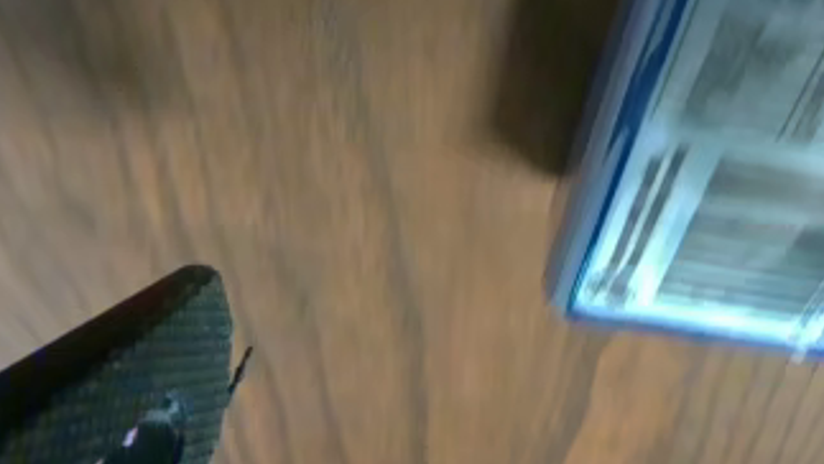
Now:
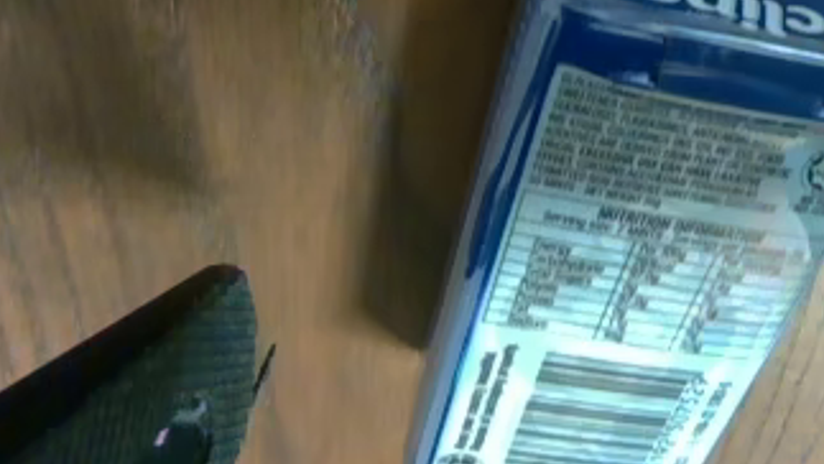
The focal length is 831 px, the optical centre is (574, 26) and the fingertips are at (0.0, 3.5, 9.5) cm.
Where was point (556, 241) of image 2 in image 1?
[747, 16]
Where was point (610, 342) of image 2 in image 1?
[795, 149]
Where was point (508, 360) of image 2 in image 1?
[677, 165]
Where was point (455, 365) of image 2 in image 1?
[613, 176]
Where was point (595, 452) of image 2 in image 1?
[760, 281]
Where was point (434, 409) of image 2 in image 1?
[582, 231]
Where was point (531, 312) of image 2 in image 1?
[710, 105]
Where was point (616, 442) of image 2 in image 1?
[785, 270]
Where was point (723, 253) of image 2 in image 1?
out of view
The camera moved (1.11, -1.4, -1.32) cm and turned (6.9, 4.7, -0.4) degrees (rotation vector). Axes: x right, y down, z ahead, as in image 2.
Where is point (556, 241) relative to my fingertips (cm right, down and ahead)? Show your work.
In image 1: (747, 16)
Lens distortion: small
With the camera's turn undone = (747, 16) rotated by (-6.9, -4.7, 0.4) degrees = (677, 117)
Disparity in y = 117 − 241 = -124 px
Pixels from centre = 117 − 26 = 91 px
Depth = (focal length × move down − pixels from centre × move ahead) / disparity = (831 × (-1.4) − 91 × (-1.32)) / (-124) = (-1163.4 − (-120.12)) / (-124) = -1043.28 / (-124) = 8.4 cm
Right of the camera = (x − centre x) × depth / focal length = (556 − 574) × 8.4 / 831 = -0.2 cm
Down from the camera = (y − centre y) × depth / focal length = (241 − 26) × 8.4 / 831 = 2.2 cm
Offset = (right, down, depth) − fingertips = (-0.2, 2.2, 8.4) − (0.0, 3.5, 9.5) = (-0.2, -1.3, -1.1) cm
Is that point where the fingertips would close? maybe
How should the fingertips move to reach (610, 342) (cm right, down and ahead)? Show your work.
In image 1: (795, 149)
Lens distortion: small
With the camera's turn undone = (795, 149) rotated by (-6.9, -4.7, 0.4) degrees = (727, 252)
Disparity in x = 727 − 610 = 117 px
Pixels from centre = 727 − 574 = 153 px
Depth = (focal length × move right − pixels from centre × move ahead) / disparity = (831 × 1.11 − 153 × (-1.32)) / 117 = (922.41 − (-201.96)) / 117 = 1124.37 / 117 = 9.6 cm
Right of the camera = (x − centre x) × depth / focal length = (610 − 574) × 9.6 / 831 = 0.4 cm
Down from the camera = (y − centre y) × depth / focal length = (342 − 26) × 9.6 / 831 = 3.7 cm
Offset = (right, down, depth) − fingertips = (0.4, 3.7, 9.6) − (0.0, 3.5, 9.5) = (0.4, 0.2, 0.1) cm
Is that point where the fingertips would close? yes
